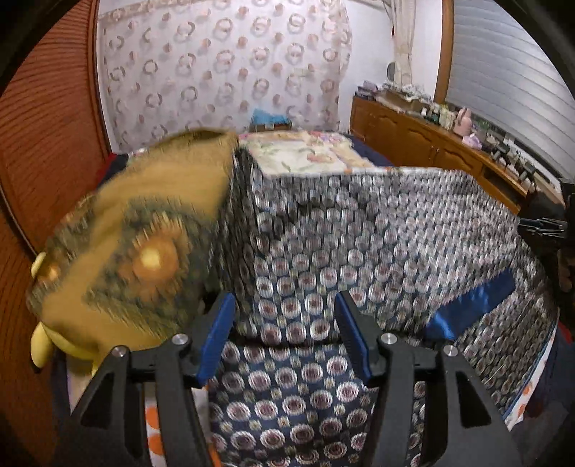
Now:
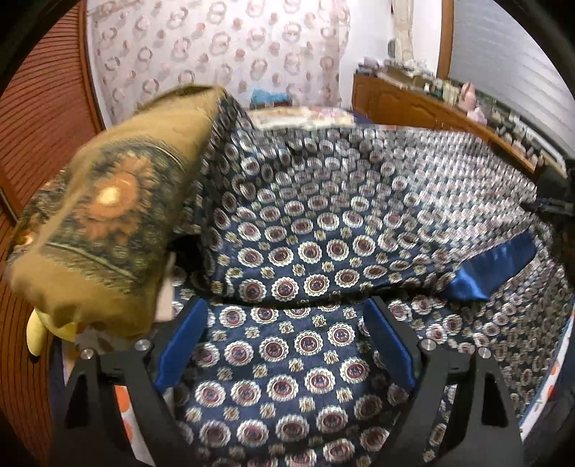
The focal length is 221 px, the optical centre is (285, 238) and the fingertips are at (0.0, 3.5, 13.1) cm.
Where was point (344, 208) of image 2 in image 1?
[341, 263]
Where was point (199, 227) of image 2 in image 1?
[225, 282]
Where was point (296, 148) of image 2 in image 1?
[302, 202]
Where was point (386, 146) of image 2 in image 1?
[382, 193]
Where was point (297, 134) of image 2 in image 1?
[303, 186]
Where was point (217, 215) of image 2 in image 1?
[240, 265]
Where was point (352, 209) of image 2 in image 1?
[348, 264]
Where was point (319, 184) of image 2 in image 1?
[322, 238]
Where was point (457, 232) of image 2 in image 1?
[438, 278]
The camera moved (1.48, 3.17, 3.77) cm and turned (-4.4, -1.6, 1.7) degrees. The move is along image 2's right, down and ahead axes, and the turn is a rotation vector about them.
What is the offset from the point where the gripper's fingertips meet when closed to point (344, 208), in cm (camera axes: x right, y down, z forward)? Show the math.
In image 1: (341, 263)
Lens distortion: small
Without the rotation = (341, 263) rotated by (4.4, 1.6, -1.7) degrees = (348, 244)
Parallax in y = 244 - 208 = 36 px
Pixels from centre = 244 - 238 = 6 px
Depth = (focal length * move down - pixels from centre * move ahead) / parallax = (221 * 3.17 - 6 * 3.77) / 36 = (700.57 - 22.62) / 36 = 677.95 / 36 = 18.8 cm
Right of the camera: about 5.2 cm
Down from the camera: about -2.6 cm
Offset = (right, down, depth) - fingertips = (5.2, -2.6, 18.8) - (0.0, 3.5, 13.1) = (5.2, -6.1, 5.7) cm
Between the fingers? no
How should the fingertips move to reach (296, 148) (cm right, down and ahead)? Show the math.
In image 1: (302, 202)
Lens distortion: too large to triangulate
Estimated depth: about 23.1 cm
Right of the camera: about 1.2 cm
Down from the camera: about -10.0 cm
Offset = (right, down, depth) - fingertips = (1.2, -10.0, 23.1) - (0.0, 3.5, 13.1) = (1.2, -13.5, 10.0) cm
Between the fingers? no
